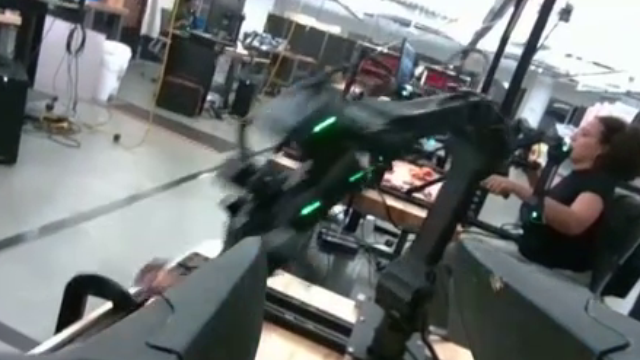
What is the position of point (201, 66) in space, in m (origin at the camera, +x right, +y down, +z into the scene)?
(-1.398, -1.348, 5.604)

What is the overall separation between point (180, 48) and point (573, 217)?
482.5cm

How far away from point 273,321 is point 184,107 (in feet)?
17.392

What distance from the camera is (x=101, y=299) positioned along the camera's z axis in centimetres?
67.4

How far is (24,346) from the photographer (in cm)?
170.5

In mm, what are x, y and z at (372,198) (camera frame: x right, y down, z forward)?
(198, 72, 1786)

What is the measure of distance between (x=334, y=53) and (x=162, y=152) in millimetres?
2278

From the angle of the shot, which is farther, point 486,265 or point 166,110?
point 166,110

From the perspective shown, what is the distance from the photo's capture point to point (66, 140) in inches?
152.04

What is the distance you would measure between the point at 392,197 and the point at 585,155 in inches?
34.05

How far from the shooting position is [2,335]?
1715 mm

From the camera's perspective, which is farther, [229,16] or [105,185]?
[229,16]

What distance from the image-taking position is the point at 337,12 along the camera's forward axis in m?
5.308

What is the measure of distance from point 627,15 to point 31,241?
5.162 meters

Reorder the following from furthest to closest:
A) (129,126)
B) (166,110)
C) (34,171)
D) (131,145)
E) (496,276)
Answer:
(166,110) > (129,126) > (131,145) > (34,171) > (496,276)

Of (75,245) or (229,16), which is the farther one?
(229,16)

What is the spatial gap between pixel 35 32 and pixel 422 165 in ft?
10.684

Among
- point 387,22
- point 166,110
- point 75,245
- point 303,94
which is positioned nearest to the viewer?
point 303,94

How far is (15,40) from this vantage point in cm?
365.0

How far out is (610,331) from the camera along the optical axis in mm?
64

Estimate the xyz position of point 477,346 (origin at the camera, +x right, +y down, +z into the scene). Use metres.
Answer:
(0.031, 0.032, 0.092)

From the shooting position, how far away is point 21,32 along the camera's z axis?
3.641 m

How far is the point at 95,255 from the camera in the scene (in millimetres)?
2426
